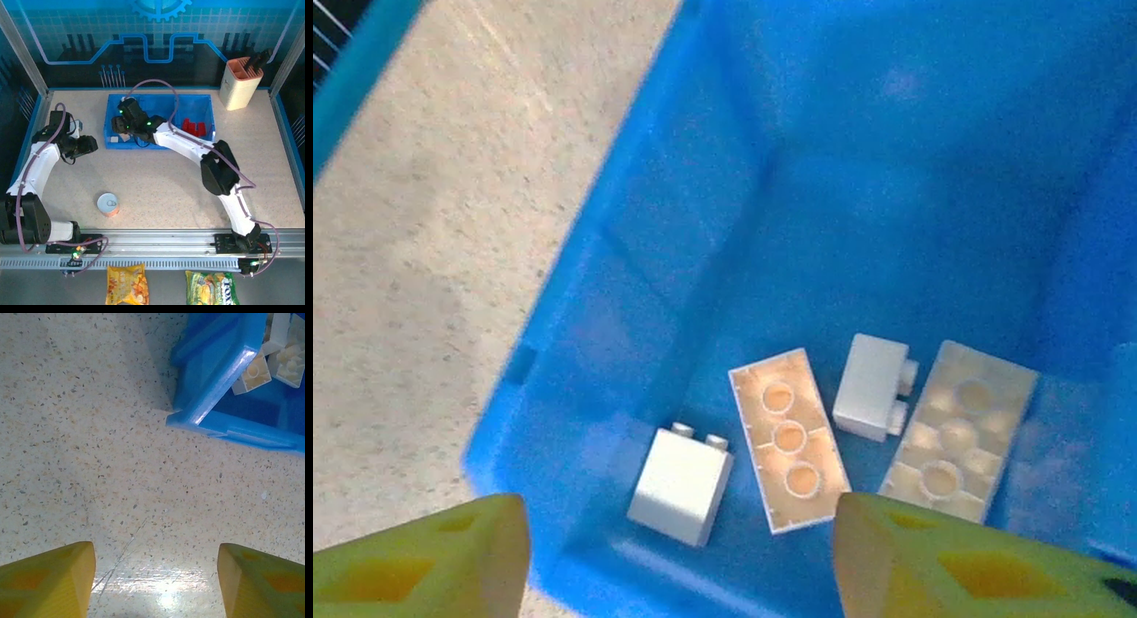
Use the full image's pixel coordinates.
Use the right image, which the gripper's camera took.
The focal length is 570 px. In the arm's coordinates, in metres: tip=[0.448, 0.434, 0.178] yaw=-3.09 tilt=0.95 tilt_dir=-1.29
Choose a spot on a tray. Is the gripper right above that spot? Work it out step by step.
Tray: at (641, 292)
Where the gripper would land: (797, 561)
Offset right in the image ≈ -0.037 m
Offset up in the image ≈ 0.086 m
Image right, in the arm's axes = (cos(yaw), sin(yaw)) = (cos(-3.09), sin(-3.09)) = (-0.999, -0.052)
Image up, in the arm's axes = (-sin(yaw), cos(yaw)) = (0.052, -0.999)
Move = offset right * image right + offset up * image up = -0.037 * (-0.999, -0.052) + 0.086 * (0.052, -0.999) = (0.041, -0.084) m
New position = tip + move = (0.448, 0.434) + (0.041, -0.084) = (0.489, 0.350) m
Distance to move = sqrt(0.041^2 + (-0.084)^2) = 0.093 m
Lined up (within 0.02 m)? 0.093 >= 0.02, so no
